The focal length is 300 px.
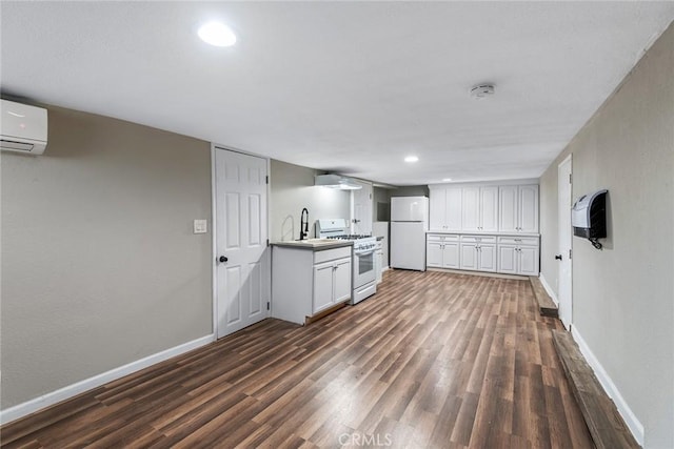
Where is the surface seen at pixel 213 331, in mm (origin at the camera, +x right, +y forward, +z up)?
(-1358, 3285, -1179)

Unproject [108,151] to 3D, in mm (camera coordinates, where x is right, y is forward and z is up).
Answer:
(-1852, 2432, 590)

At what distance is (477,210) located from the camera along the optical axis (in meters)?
6.90

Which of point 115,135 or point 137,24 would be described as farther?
point 115,135

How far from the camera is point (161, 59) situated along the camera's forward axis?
1.52 meters

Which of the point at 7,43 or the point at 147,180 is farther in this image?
the point at 147,180

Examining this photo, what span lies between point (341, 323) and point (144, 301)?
2177mm

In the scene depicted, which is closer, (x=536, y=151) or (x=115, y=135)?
(x=115, y=135)

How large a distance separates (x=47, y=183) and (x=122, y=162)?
0.51m

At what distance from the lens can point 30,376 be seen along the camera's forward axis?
207cm

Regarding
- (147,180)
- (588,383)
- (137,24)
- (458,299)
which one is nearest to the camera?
(137,24)

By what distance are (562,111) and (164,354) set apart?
13.1ft

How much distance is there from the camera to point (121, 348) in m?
2.53

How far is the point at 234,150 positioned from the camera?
11.5ft

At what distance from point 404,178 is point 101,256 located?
203 inches

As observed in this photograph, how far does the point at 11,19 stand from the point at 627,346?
11.3ft

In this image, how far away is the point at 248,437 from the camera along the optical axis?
6.01ft

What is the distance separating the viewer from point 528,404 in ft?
7.00

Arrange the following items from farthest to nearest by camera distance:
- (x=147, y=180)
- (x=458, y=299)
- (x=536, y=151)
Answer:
(x=458, y=299) > (x=536, y=151) > (x=147, y=180)

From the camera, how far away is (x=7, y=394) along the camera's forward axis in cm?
198

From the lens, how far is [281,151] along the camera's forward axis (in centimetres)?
366

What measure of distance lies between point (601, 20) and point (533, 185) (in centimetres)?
592

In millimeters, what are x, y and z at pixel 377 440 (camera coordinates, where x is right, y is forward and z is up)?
(243, 1796, -1295)
